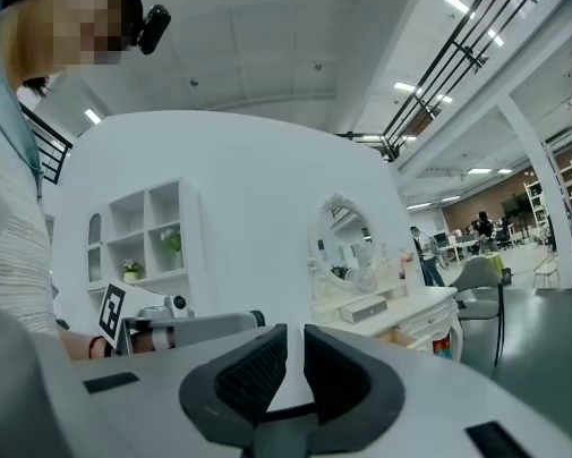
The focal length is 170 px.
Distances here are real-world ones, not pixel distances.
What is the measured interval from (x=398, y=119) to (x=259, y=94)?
354.9 centimetres

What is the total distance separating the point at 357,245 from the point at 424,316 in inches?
27.11

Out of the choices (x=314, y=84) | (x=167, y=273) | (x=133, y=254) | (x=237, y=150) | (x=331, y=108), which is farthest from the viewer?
(x=331, y=108)

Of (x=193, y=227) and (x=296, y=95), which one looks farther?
(x=296, y=95)

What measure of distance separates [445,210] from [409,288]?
748.5 centimetres

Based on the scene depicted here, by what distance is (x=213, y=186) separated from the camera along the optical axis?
1281mm

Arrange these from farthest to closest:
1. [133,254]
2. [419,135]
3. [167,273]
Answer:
[419,135] → [133,254] → [167,273]

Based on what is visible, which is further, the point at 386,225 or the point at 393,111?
the point at 393,111

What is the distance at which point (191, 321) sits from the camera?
124mm

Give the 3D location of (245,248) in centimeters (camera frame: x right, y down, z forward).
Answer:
(-28.6, 13.7, 117.4)

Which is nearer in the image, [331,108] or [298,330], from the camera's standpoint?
[298,330]

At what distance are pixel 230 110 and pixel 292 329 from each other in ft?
17.813

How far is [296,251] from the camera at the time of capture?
1.187 metres

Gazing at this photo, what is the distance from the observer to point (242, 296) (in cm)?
108.8

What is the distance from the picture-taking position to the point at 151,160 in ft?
4.222

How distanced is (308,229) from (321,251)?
180 mm

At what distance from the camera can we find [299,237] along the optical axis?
121.1cm

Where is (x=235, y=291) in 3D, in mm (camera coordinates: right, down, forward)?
(-349, 425, 1094)

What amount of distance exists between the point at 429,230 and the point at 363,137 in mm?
4821

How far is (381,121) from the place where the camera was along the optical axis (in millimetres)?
4617

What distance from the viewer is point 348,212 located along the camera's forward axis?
4.277ft

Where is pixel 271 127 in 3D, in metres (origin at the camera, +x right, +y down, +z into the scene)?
(-0.140, -0.944, 1.475)

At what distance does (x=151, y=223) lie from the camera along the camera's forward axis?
3.216 feet
